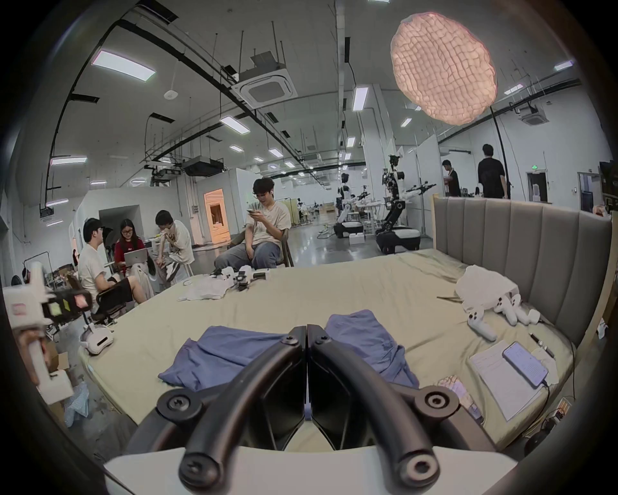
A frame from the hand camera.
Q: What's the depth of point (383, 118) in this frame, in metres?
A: 4.93
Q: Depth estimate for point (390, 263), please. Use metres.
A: 1.01
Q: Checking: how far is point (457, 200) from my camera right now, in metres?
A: 0.75
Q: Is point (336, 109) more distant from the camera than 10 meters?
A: no
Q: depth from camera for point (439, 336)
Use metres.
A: 0.39
